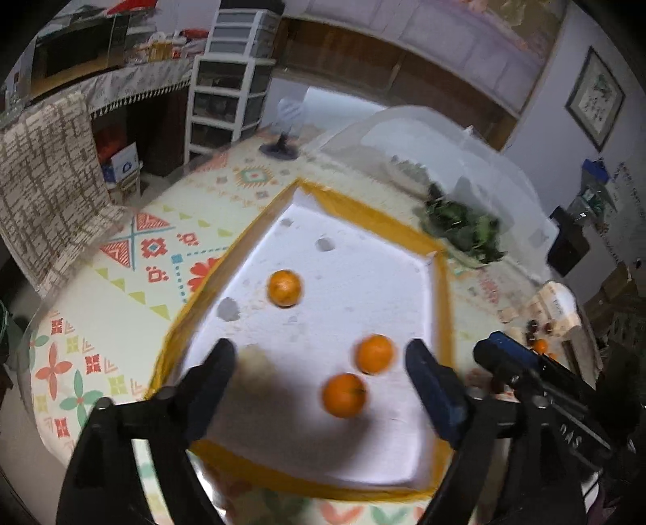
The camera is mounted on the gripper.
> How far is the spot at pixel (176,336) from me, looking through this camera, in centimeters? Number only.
15
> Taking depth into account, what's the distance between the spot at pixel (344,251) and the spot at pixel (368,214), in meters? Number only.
0.07
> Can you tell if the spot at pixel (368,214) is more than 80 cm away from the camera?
No
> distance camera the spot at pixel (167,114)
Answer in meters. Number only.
1.03
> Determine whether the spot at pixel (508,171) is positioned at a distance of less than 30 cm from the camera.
No
